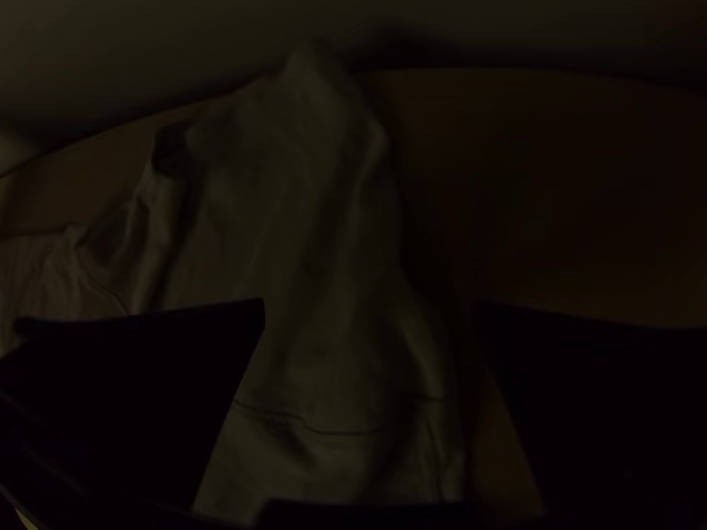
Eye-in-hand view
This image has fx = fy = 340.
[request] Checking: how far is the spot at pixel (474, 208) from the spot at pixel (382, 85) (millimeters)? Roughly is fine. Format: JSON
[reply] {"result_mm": 74}
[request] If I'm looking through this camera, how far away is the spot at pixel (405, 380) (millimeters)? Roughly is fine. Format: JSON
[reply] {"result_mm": 129}
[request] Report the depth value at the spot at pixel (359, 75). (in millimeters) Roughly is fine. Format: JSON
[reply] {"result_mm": 148}
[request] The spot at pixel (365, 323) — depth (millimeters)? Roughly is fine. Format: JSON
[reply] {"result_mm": 135}
